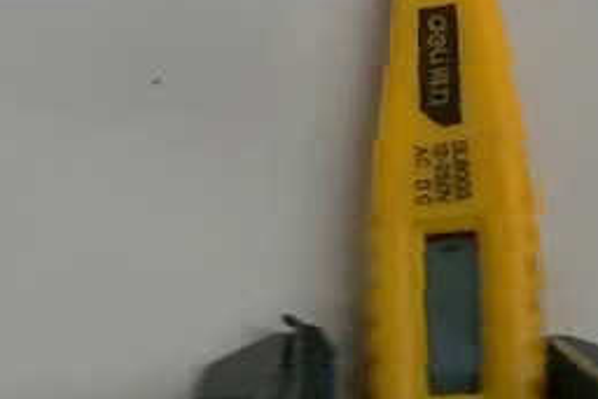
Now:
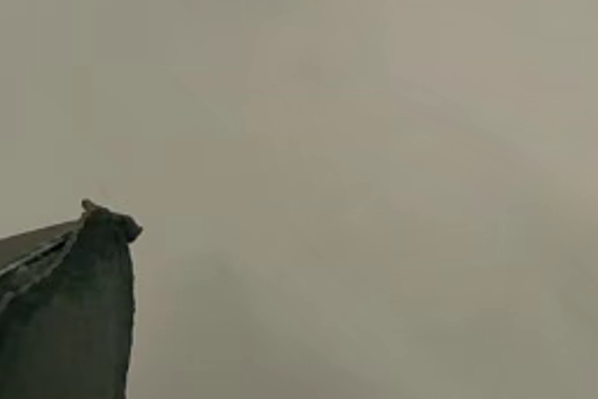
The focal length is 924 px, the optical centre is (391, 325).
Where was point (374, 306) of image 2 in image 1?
out of view
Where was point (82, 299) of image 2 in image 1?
on the gripper
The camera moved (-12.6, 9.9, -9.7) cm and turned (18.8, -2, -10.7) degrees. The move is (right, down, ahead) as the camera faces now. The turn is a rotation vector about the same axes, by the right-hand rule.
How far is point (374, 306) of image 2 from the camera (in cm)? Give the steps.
Same point in image 1: out of view, so can't triangulate
Depth by eye ≈ 13.3 cm
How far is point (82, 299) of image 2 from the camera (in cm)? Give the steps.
Same point in image 1: it moves with the camera, so can't triangulate
Depth by eye ≈ 8.0 cm
